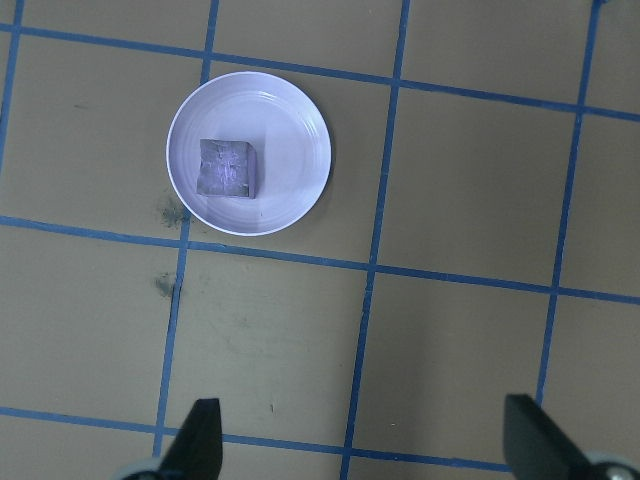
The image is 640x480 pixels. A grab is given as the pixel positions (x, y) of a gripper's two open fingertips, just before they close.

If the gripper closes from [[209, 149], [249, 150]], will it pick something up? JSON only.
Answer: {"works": false, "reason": "too_narrow"}

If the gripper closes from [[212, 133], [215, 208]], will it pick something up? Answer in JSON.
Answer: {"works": true}

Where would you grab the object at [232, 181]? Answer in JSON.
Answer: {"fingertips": [[197, 169], [261, 174]]}

